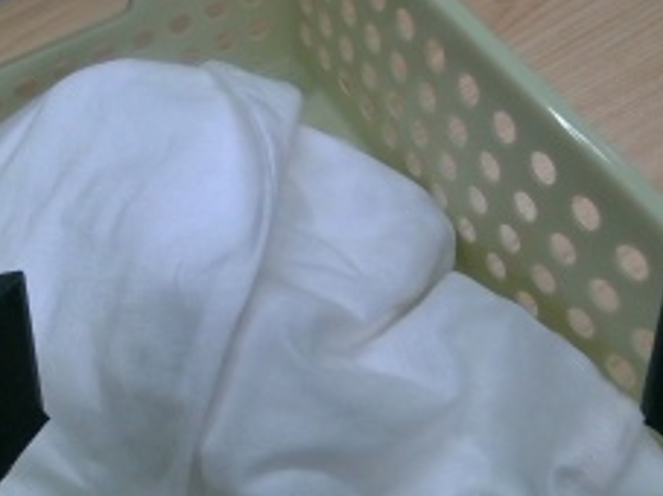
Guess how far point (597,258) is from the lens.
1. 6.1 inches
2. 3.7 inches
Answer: 1
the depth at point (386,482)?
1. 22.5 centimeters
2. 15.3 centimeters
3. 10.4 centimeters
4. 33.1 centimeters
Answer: 2
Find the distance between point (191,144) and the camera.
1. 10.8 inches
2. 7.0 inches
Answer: 2
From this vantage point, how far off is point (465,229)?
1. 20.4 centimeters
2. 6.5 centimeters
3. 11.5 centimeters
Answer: 1
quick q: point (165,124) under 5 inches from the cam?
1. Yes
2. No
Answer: 2
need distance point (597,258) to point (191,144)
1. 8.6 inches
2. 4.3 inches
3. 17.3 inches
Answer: 2
